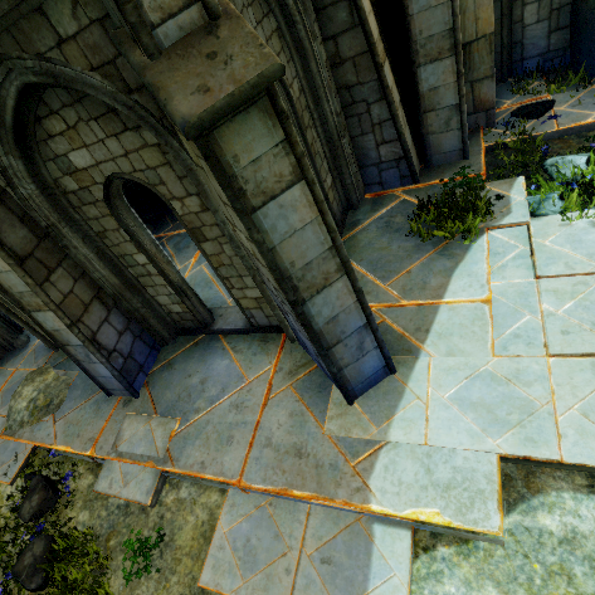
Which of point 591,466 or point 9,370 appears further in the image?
point 9,370

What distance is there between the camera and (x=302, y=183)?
136 inches

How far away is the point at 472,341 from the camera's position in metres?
4.98

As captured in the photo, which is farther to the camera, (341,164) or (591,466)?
(341,164)

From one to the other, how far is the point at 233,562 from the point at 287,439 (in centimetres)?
145

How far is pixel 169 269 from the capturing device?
19.1 feet

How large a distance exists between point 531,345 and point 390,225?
9.89 feet

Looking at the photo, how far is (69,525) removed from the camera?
17.5ft

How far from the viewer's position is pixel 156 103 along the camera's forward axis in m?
3.46

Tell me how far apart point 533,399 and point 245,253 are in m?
3.40

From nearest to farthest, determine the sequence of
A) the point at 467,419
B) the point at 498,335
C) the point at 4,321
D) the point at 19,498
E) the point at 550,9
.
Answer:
the point at 467,419 → the point at 498,335 → the point at 19,498 → the point at 550,9 → the point at 4,321

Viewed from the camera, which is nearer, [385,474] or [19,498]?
[385,474]

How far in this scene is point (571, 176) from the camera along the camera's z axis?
6280 millimetres

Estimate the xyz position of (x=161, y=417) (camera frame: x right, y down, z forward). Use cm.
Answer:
(-205, 180, 579)

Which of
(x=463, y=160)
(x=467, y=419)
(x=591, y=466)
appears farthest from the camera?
(x=463, y=160)

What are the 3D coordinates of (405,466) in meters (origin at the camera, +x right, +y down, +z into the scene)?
(1.11, 1.77, 4.24)

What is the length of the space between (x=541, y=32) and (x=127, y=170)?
322 inches

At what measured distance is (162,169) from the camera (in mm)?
4336

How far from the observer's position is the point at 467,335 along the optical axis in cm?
506

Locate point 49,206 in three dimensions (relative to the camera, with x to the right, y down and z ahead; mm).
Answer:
(-3175, -1149, 4918)

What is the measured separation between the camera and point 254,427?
204 inches

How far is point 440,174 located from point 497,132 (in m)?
1.40

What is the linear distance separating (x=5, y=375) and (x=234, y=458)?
6498 millimetres
